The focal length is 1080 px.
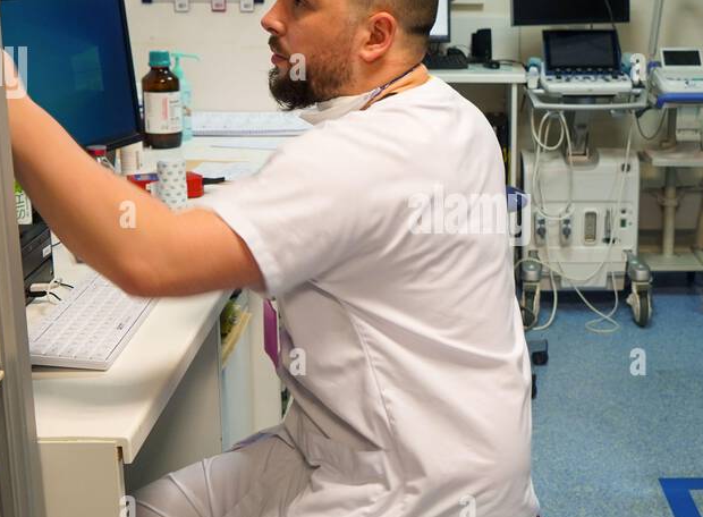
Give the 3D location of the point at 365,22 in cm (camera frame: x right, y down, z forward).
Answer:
(2, -31, 142)

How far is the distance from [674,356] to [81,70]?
7.66 feet

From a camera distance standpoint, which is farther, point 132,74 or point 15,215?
point 132,74

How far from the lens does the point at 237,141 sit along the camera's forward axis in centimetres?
291

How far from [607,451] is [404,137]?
193 cm

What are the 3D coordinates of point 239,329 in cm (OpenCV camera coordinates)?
(-24, 16, 240)

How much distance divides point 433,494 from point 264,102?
82.8 inches

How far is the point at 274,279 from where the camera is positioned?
1.22 meters

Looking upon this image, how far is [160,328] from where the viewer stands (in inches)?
65.5

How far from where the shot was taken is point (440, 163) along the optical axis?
132cm

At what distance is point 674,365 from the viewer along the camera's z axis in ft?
11.8

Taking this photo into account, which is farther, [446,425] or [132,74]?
[132,74]

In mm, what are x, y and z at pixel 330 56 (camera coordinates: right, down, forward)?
(-26, -269, 1442)

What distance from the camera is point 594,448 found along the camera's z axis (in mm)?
3013

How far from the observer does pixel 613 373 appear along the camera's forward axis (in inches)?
140

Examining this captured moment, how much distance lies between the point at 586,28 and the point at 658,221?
93cm

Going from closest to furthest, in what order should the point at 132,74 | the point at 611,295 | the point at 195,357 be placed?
the point at 195,357 → the point at 132,74 → the point at 611,295

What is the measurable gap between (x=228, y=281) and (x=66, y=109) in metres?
1.06

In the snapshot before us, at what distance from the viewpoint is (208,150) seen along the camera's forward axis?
2.80 meters

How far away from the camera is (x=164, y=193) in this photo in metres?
2.21

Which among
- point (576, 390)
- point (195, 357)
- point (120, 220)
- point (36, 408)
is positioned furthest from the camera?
point (576, 390)

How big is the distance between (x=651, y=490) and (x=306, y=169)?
6.16 feet

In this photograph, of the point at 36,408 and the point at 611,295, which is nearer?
the point at 36,408
